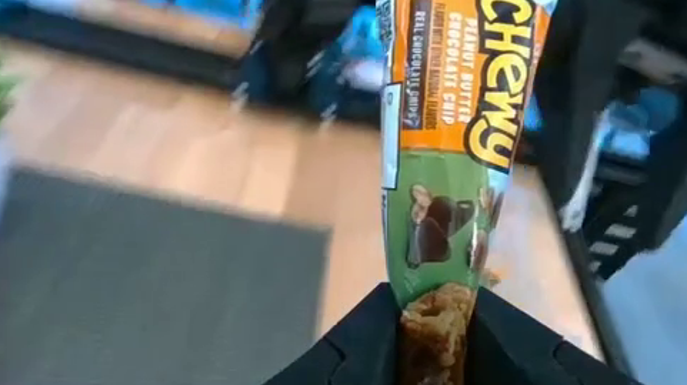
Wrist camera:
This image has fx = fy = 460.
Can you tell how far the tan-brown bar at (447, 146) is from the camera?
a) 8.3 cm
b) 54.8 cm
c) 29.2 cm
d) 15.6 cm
a)
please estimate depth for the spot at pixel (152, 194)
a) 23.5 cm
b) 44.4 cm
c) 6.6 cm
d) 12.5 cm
b)
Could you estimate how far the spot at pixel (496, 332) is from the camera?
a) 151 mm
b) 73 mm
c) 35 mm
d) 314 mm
b)
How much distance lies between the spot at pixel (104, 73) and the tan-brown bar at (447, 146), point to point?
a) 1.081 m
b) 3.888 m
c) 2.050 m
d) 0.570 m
d)
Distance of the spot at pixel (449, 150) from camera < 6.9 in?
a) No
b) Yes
b)
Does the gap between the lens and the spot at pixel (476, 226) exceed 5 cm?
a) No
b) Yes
b)
